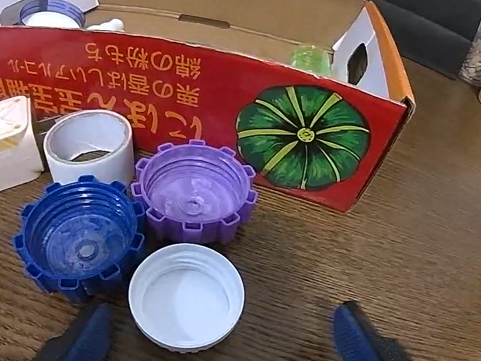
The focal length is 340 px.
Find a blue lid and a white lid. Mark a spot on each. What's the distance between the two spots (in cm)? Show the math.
Blue lid: pixel (79, 241), depth ~ 13.4 cm
White lid: pixel (186, 291), depth ~ 11.6 cm
Offset in the image plane ~ 5.0 cm
Depth offset = 13.4 - 11.6 = 1.8 cm
Distance = sqrt(offset in the image plane**2 + depth offset**2) = sqrt(5.0**2 + 1.8**2) = 5.3 cm
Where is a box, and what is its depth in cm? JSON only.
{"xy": [201, 58], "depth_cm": 12.7}
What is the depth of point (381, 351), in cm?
8.0
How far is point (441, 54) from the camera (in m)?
0.340
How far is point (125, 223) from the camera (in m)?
0.136
